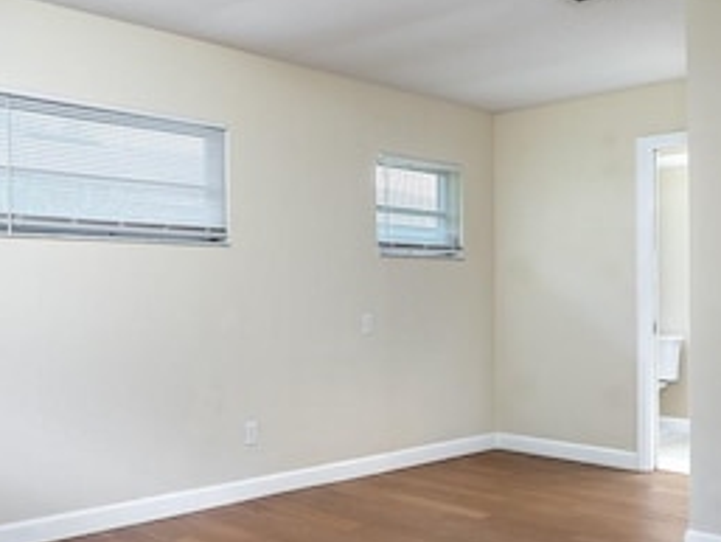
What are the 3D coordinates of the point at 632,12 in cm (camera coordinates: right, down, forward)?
(127, -125, 422)

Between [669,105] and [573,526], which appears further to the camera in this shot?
[669,105]

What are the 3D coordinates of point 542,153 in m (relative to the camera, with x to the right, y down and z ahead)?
(1.25, -0.85, 6.15)

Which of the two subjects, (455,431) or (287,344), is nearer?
(287,344)

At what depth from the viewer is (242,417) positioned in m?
4.49

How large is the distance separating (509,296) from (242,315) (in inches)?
98.7

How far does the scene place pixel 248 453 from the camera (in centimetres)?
452

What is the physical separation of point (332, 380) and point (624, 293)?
208 cm

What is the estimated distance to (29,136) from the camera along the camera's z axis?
11.7ft

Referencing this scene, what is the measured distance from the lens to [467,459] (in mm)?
5902

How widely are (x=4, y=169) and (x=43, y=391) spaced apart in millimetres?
1037

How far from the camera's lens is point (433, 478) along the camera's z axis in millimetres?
5224

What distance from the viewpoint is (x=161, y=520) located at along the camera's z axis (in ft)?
13.1

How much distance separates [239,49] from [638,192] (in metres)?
2.82

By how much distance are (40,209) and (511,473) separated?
11.4 feet

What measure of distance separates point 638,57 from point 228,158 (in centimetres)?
243

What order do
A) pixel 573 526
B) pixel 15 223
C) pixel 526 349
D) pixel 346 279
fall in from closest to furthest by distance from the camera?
1. pixel 15 223
2. pixel 573 526
3. pixel 346 279
4. pixel 526 349

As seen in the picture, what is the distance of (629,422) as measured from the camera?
5735mm

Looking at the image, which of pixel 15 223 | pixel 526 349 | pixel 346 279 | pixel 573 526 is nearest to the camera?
pixel 15 223

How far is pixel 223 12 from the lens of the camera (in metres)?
3.92

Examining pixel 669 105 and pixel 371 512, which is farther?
pixel 669 105

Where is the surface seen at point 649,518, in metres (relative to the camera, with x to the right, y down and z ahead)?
(1.43, 1.27, 4.49)

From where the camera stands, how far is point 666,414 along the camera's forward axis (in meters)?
7.74
